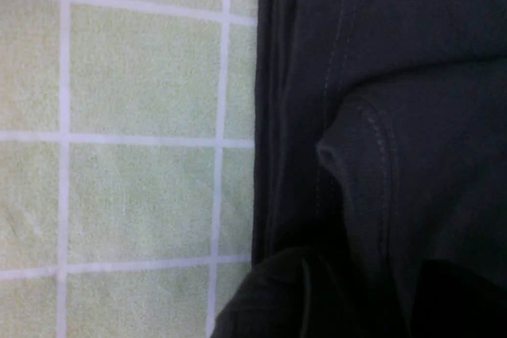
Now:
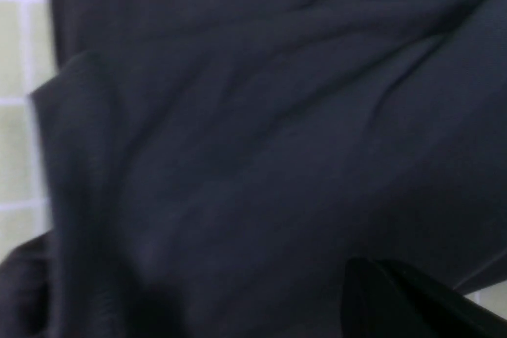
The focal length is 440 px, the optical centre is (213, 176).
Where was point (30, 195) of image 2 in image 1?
[204, 251]
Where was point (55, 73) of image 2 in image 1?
[250, 112]
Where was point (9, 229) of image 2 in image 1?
[178, 288]
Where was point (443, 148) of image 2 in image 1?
out of view
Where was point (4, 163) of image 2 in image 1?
[183, 214]
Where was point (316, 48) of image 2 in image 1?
out of view
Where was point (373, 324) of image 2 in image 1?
on the gripper
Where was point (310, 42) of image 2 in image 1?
out of view
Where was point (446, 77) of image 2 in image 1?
out of view
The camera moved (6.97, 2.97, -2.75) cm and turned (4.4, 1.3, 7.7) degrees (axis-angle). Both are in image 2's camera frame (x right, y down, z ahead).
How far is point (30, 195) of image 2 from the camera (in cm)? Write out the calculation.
Same point in image 1: (204, 251)
Lens distortion: small
With the camera's turn undone = (204, 251) rotated by (-4.4, -1.3, -7.7) degrees = (206, 287)
Parallax in x = 206 - 30 = 176 px
Pixels from centre = 206 - 213 = -7 px
Depth = (focal length × move right - pixels from centre × move ahead) / parallax = (440 × 6.97 - (-7) × (-2.75)) / 176 = (3066.8 - 19.25) / 176 = 3047.55 / 176 = 17.3 cm
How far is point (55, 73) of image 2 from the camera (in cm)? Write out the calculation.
Same point in image 1: (250, 112)
Lens distortion: small
With the camera's turn undone = (250, 112) rotated by (-4.4, -1.3, -7.7) degrees = (233, 143)
Parallax in x = 233 - 55 = 178 px
Pixels from centre = 233 - 213 = 20 px
Depth = (focal length × move right - pixels from centre × move ahead) / parallax = (440 × 6.97 - 20 × (-2.75)) / 178 = (3066.8 - (-55)) / 178 = 3121.8 / 178 = 17.5 cm
